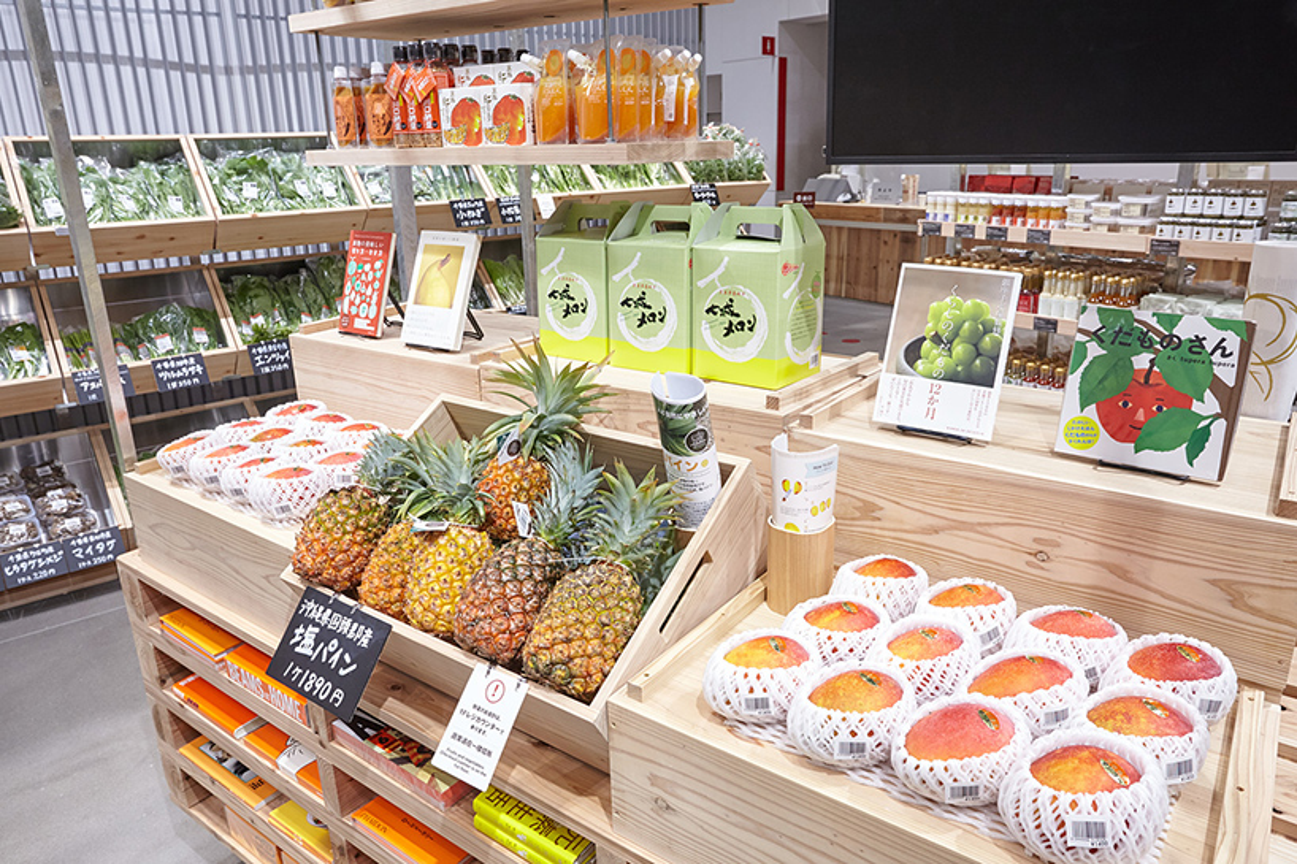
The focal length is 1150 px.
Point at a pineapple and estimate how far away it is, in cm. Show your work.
Position in the image: (601, 590)
Endpoints: (557, 688), (652, 473)
Apparent size = √((652 - 557)² + (688 - 473)²) = 235 px
True size ≈ 30.3 cm
Distance from the camera = focal length · true size / apparent size = 1150 · 30.3 / 235 = 148.3 cm
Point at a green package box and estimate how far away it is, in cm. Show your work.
Position in the image: (758, 295)
Endpoints: (752, 386), (765, 208)
Apparent size = √((765 - 752)² + (386 - 208)²) = 178 px
True size ≈ 28.3 cm
Distance from the camera = focal length · true size / apparent size = 1150 · 28.3 / 178 = 182.8 cm
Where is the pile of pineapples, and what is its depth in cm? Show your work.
Position in the image: (478, 546)
Endpoints: (306, 517), (674, 552)
Apparent size = √((674 - 306)² + (552 - 517)²) = 370 px
True size ≈ 53.2 cm
Distance from the camera = focal length · true size / apparent size = 1150 · 53.2 / 370 = 165.4 cm
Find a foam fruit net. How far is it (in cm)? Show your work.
Position in the image: (961, 771)
Endpoints: (901, 779), (1029, 736)
Apparent size = √((1029 - 901)² + (779 - 736)²) = 135 px
True size ≈ 14.3 cm
Distance from the camera = focal length · true size / apparent size = 1150 · 14.3 / 135 = 121.8 cm
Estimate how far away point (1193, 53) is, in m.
1.434
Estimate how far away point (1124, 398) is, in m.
1.504
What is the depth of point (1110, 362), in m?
1.504
